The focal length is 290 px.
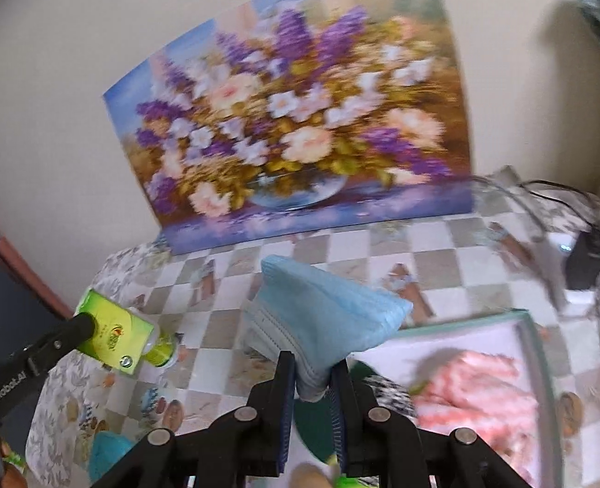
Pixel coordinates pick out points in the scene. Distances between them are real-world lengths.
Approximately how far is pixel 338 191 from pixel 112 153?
53.1 cm

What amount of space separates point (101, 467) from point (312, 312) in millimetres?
330

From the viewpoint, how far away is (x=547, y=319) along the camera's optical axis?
237mm

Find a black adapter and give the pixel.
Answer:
[585,259]

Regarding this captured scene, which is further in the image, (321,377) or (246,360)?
(246,360)

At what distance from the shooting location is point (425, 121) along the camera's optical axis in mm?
349

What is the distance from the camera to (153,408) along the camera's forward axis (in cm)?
33.4

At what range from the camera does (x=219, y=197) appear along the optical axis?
1.616 ft

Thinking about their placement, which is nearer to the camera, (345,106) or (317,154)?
(345,106)

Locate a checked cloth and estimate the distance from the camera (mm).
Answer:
[391,394], 202 mm

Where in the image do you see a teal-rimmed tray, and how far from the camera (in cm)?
(534,352), 20.6 cm

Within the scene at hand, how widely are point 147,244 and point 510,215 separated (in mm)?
819

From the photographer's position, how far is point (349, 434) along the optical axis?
6.4 cm

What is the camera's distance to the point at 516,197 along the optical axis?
378 mm

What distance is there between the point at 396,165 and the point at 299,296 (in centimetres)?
33.1

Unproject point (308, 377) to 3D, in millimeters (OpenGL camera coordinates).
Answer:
(4, -57, -113)

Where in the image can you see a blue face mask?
(326,320)

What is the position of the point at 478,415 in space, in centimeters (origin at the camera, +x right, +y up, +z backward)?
(14.3, -13.1, -16.3)

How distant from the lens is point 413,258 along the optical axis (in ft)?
1.22

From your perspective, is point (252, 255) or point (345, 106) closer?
point (345, 106)

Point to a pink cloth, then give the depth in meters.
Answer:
(479,394), 0.192 meters

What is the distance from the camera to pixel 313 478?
20.5 cm

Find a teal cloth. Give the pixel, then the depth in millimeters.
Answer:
[106,459], 197 millimeters
